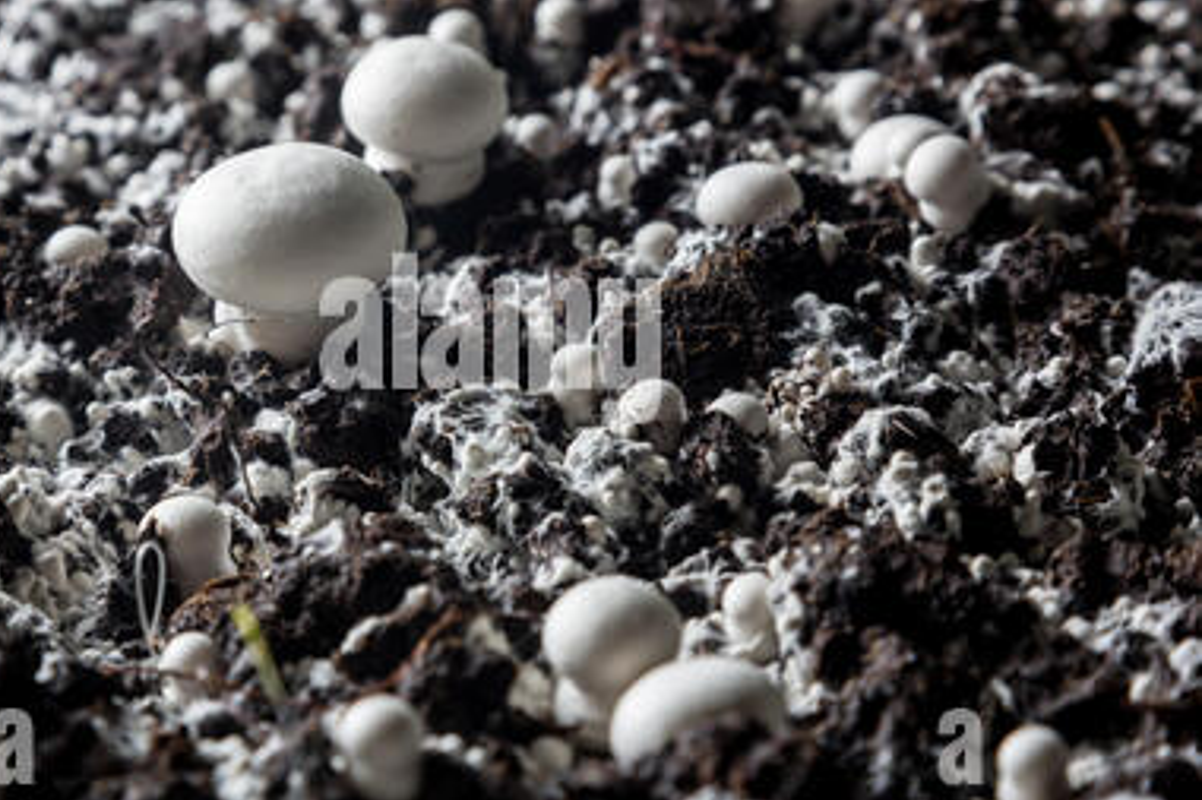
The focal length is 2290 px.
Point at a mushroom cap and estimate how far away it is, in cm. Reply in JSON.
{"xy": [286, 226], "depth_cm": 31.6}
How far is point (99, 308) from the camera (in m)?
0.352
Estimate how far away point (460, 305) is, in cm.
35.1
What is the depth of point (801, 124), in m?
0.393
